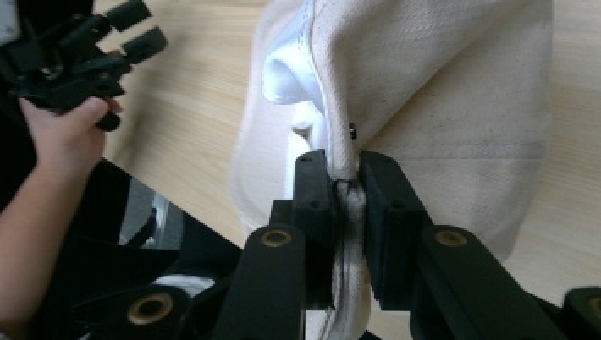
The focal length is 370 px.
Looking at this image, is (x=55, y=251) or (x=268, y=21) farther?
(x=55, y=251)

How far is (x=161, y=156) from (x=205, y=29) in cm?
15.0

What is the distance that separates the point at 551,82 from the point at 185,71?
0.332 metres

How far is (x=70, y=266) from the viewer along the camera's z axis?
0.475 metres

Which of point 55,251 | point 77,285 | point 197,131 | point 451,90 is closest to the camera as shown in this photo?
point 451,90

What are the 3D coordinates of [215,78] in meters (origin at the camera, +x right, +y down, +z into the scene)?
(-0.083, -0.090, 0.361)

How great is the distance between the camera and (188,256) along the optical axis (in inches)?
18.78

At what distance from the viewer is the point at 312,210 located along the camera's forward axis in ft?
0.257

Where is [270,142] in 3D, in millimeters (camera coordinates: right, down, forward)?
(-25, -23, 312)

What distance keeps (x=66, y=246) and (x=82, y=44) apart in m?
0.248

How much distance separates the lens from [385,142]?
0.484ft

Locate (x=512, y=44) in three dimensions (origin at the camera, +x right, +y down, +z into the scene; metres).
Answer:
(0.084, -0.050, 0.141)

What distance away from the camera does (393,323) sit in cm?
25.3

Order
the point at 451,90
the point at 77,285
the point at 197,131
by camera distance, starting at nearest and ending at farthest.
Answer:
the point at 451,90 < the point at 197,131 < the point at 77,285

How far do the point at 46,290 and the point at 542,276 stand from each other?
50.3 centimetres

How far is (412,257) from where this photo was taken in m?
0.077

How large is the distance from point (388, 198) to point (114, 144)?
490mm

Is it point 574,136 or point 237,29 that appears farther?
point 237,29

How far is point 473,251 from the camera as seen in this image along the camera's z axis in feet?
0.220

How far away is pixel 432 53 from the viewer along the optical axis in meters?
0.113

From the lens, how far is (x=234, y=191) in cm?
33.8

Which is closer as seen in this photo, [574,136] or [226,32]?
[574,136]
